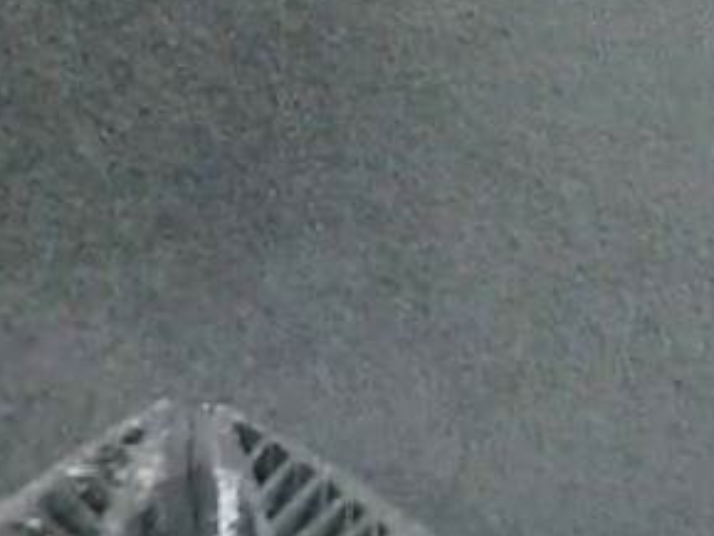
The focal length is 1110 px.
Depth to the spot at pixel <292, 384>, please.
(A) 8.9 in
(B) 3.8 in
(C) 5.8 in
A
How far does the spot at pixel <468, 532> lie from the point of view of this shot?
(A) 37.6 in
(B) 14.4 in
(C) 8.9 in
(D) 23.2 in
C
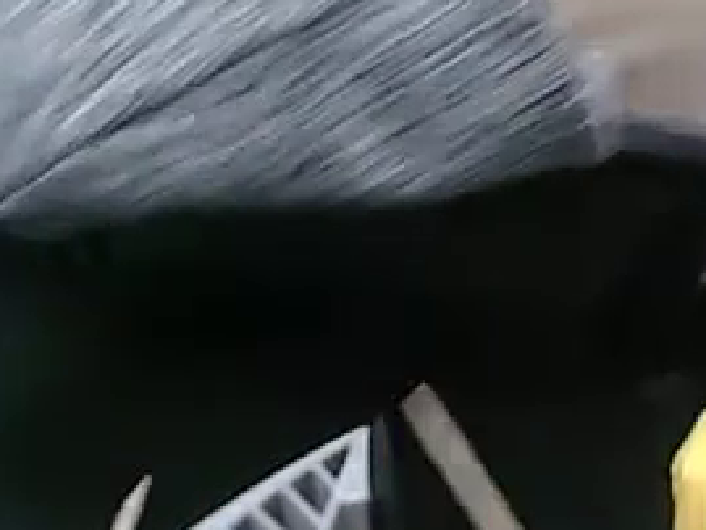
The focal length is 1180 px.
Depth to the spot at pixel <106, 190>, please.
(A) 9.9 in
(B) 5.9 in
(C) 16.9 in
C
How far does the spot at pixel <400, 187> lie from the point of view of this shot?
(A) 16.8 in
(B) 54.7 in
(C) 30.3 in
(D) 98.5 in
A
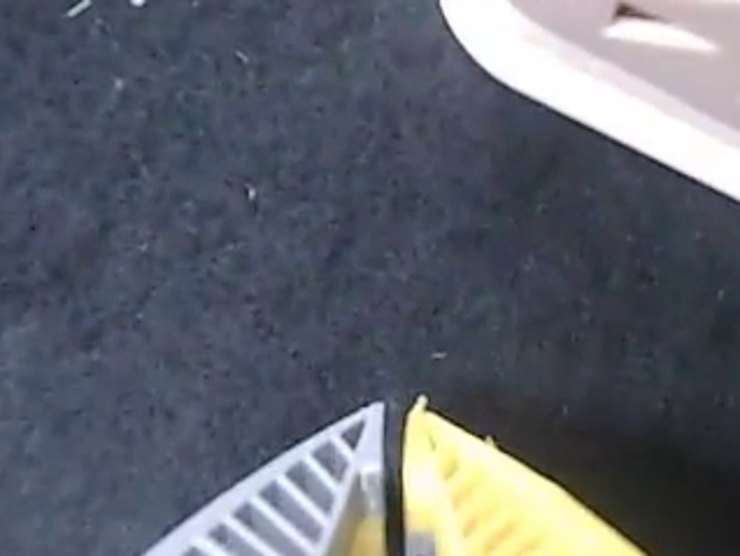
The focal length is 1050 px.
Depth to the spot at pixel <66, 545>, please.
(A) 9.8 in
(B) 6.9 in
B
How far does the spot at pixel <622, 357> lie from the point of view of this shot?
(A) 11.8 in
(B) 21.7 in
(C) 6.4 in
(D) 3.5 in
C
